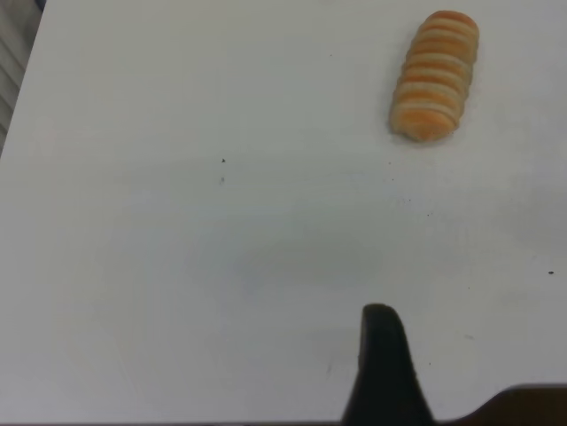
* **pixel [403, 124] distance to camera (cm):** 49.7
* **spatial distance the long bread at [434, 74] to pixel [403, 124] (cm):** 5.4
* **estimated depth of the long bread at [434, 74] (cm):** 49.9
